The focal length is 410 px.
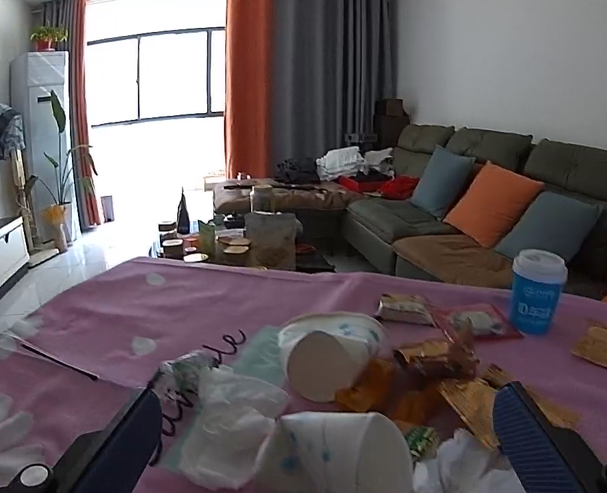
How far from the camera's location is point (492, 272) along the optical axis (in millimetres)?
1401

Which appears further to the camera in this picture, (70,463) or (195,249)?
(195,249)

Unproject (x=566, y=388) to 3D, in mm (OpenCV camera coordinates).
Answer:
(216, 114, 272)

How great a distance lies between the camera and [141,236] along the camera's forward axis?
343.1 cm

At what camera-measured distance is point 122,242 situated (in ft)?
10.813

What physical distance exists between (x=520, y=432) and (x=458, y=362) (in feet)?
0.609

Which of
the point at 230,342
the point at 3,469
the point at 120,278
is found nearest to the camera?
the point at 3,469

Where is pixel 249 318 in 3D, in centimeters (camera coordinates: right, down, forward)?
(-5.5, 7.2, 40.9)

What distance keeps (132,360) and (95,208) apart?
152.30 inches

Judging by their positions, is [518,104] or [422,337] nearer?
[422,337]

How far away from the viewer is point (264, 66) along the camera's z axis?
11.901ft

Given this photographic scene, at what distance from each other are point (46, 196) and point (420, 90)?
3.455 meters

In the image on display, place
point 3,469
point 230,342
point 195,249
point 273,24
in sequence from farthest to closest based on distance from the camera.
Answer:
point 273,24 → point 195,249 → point 230,342 → point 3,469

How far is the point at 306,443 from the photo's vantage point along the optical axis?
0.167m

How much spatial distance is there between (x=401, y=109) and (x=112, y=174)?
309.1 cm

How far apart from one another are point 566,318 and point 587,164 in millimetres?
1553

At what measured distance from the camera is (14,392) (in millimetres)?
268

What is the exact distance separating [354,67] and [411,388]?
4.047 meters

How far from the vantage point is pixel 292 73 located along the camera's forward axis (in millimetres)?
3730

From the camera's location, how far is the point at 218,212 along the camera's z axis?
8.157 feet

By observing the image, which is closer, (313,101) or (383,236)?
(383,236)

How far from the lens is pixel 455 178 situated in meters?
2.184

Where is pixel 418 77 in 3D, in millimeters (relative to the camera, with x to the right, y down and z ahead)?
(1038, -1586, 3472)
